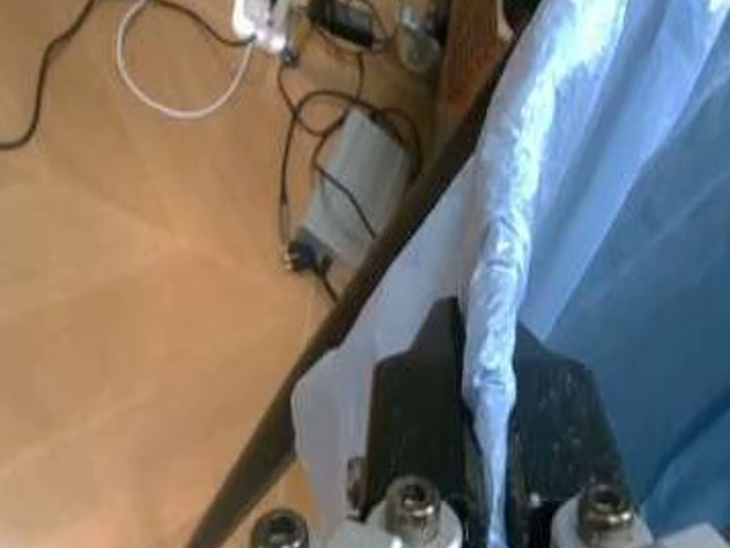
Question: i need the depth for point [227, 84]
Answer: 117.4 cm.

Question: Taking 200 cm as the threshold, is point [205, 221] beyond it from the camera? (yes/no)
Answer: No.

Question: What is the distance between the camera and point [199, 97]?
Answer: 113.6 cm.

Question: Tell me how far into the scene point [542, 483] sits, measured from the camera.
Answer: 9.6 cm.

